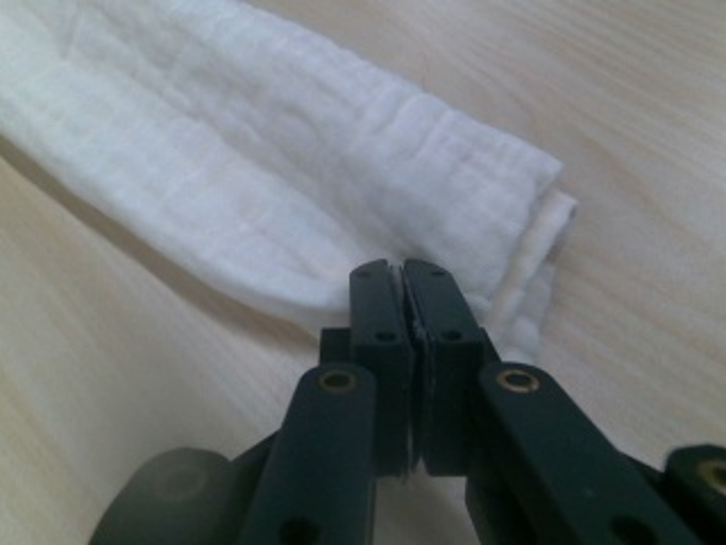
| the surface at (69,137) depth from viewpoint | 13.0cm |
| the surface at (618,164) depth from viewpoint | 13.8cm |
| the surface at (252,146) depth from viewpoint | 13.0cm |
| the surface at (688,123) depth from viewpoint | 14.5cm |
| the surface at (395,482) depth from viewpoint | 10.1cm |
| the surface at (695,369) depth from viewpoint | 11.3cm |
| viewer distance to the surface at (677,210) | 13.2cm |
